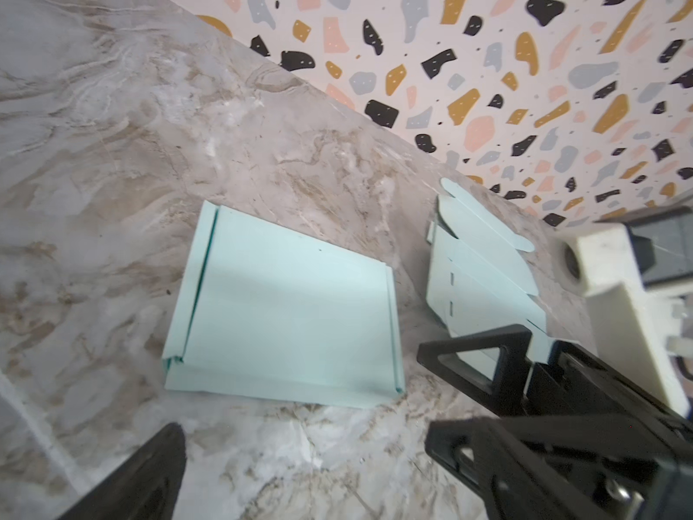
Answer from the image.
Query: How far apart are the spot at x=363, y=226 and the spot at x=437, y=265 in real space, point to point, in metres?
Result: 0.111
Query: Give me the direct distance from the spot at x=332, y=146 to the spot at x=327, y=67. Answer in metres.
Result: 0.132
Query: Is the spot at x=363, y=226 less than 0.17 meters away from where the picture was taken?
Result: no
